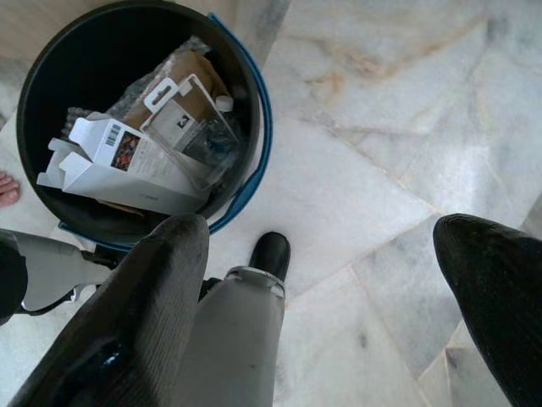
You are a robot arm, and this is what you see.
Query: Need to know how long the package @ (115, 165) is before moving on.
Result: 7.2 inches
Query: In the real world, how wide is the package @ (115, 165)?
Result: 4.0 inches
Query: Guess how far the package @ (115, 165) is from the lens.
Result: 16.5 inches
